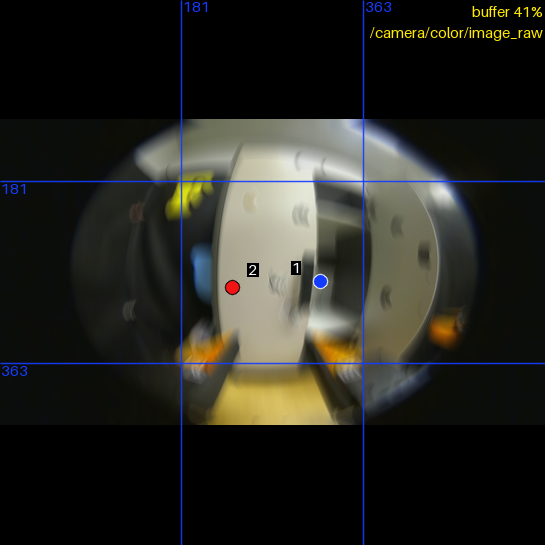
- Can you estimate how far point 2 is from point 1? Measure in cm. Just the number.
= 48.1
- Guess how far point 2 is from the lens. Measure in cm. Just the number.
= 32.9
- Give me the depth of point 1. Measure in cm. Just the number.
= 66.1
